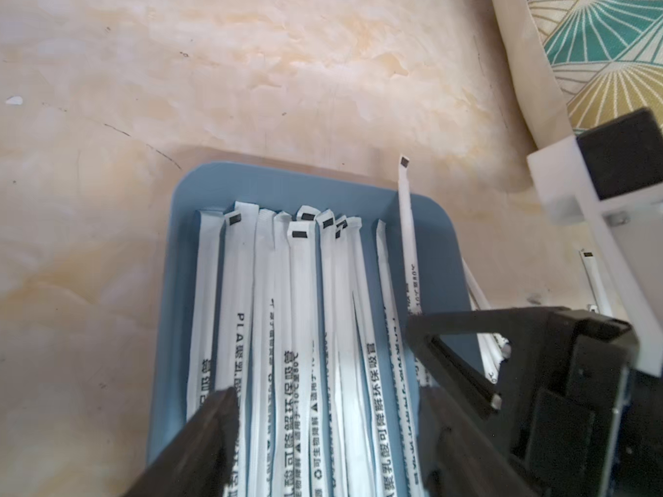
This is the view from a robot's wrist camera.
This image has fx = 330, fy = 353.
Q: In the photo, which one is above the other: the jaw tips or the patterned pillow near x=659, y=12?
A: In the photo, the patterned pillow near x=659, y=12 is above the jaw tips.
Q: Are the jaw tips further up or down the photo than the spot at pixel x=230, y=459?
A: The jaw tips are further up in the photo.
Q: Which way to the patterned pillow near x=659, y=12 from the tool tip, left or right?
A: Confirmed: right.
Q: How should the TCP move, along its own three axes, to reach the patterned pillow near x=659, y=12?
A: Shift 296 mm to the right, 109 mm up and 273 mm forward.
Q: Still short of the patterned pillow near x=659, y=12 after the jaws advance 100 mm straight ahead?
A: yep
